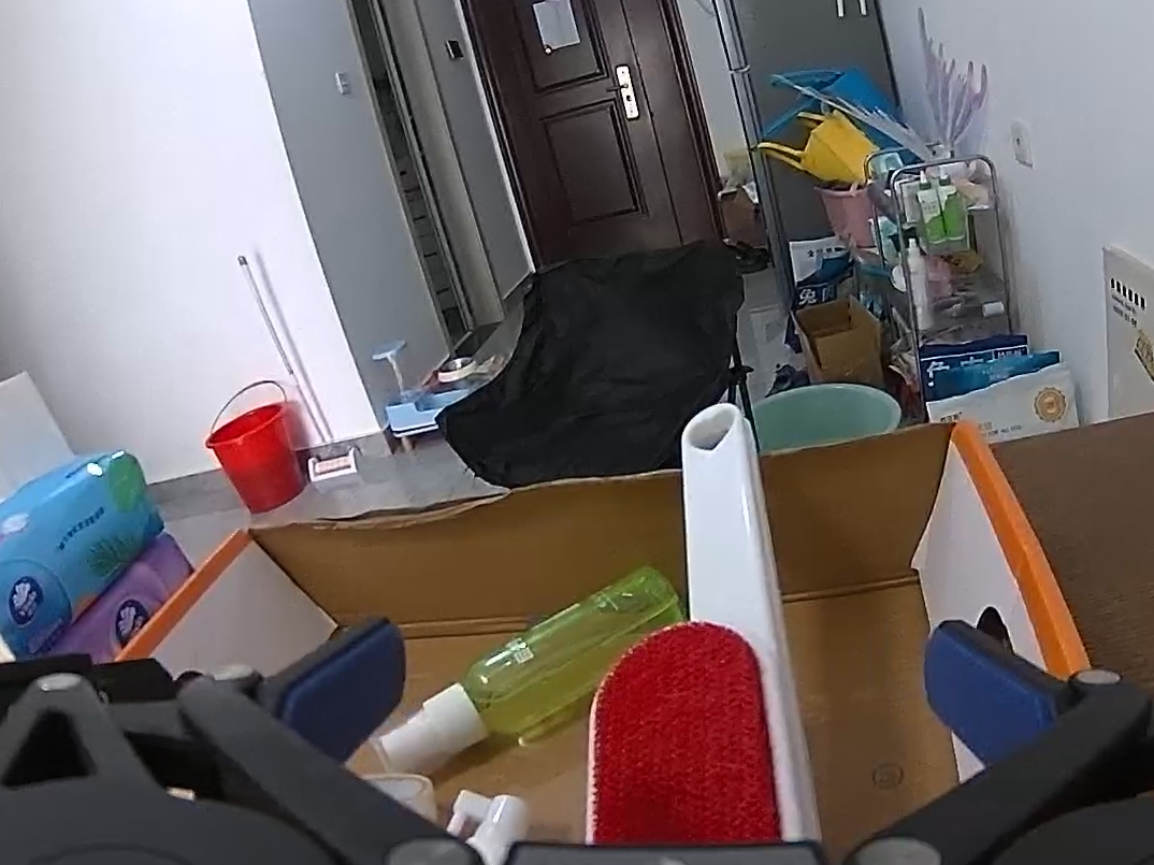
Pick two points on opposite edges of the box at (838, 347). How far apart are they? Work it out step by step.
Actual span ≈ 20.1 cm
Endpoints: (807, 356), (881, 337)
Apparent span = √((881 − 807)² + (356 − 337)²) = 76 px
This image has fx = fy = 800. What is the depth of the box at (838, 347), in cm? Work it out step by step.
Depth = focal length × actual span / apparent span = 800 × 20.1 / 76 = 211.6 cm
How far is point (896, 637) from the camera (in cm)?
28.5
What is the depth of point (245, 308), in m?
2.501
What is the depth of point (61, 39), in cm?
205.8
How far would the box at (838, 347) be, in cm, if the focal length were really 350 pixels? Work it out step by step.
Depth = focal length × actual span / apparent span = 350 × 20.1 / 76 = 92.6 cm
